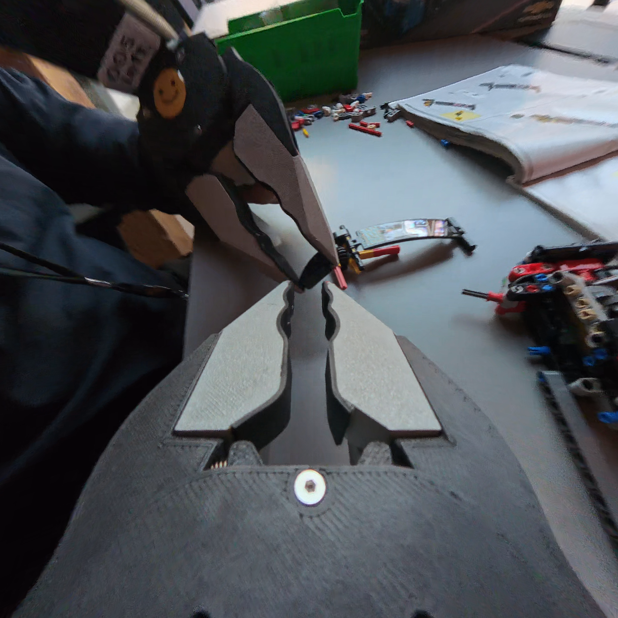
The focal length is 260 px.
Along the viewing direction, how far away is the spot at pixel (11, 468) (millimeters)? 169 millimeters
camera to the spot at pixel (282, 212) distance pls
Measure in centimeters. 29.8 centimeters
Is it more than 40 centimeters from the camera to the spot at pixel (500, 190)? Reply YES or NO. NO
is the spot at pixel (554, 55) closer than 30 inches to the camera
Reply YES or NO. YES
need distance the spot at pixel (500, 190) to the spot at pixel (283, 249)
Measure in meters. 0.217 meters
